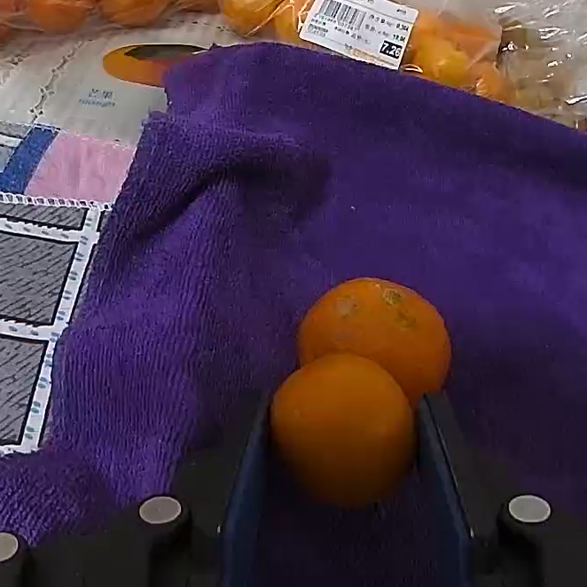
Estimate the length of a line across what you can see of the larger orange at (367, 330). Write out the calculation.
Physical span ≈ 4.1 cm
Edge pixels: (308, 311), (450, 357)
Span in pixels = √((450 − 308)² + (357 − 311)²) = 149 px
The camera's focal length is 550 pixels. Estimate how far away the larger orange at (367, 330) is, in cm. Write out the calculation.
Depth = focal length × physical span / span in pixels = 550 × 4.1 / 149 = 15.1 cm
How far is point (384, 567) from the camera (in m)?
0.12
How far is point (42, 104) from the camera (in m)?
0.20
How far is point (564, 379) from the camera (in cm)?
18.6
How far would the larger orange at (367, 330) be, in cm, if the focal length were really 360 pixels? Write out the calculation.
Depth = focal length × physical span / span in pixels = 360 × 4.1 / 149 = 9.9 cm
